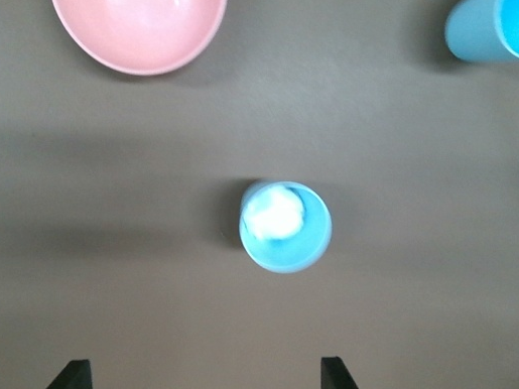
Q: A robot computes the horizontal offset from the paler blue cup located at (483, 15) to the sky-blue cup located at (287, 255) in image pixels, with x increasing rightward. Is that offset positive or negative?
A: Negative.
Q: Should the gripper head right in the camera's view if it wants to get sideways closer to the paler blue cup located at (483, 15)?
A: Yes.
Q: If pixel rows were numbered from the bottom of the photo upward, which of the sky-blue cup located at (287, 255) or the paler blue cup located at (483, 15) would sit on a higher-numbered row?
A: The paler blue cup.
